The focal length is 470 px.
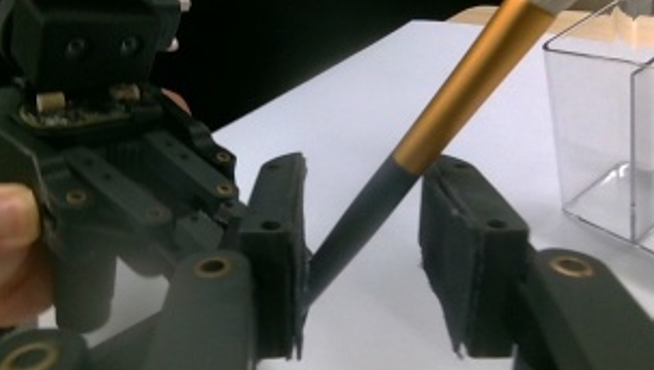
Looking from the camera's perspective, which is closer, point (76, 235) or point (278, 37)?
point (76, 235)

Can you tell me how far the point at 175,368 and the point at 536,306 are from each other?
0.047m

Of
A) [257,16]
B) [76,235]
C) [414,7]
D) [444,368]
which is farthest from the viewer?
[414,7]

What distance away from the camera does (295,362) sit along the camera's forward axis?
0.796ft

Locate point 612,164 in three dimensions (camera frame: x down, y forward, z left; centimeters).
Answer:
(-0.9, 21.2, -12.9)

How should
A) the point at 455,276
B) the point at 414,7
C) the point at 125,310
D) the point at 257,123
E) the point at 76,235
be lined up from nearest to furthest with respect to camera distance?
the point at 455,276 → the point at 76,235 → the point at 125,310 → the point at 257,123 → the point at 414,7

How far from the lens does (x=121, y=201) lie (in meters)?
0.130

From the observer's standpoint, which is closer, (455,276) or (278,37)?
(455,276)

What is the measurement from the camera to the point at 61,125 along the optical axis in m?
0.146

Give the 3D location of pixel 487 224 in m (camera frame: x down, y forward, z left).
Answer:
(0.006, 0.070, -0.024)

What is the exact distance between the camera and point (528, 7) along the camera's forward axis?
7.0cm

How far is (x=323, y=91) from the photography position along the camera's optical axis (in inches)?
20.14

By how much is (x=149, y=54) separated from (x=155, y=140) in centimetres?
3.1

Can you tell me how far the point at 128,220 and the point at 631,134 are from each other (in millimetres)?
195

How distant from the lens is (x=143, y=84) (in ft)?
0.584

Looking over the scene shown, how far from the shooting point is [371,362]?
0.229 metres

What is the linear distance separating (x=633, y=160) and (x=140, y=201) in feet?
0.646

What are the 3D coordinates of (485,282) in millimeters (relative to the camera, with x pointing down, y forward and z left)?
(15, 71, -24)

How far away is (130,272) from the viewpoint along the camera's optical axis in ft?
1.176

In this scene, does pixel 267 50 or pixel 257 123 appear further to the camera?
pixel 267 50

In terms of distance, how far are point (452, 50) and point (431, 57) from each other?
0.074 feet

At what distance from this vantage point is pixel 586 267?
0.067 meters
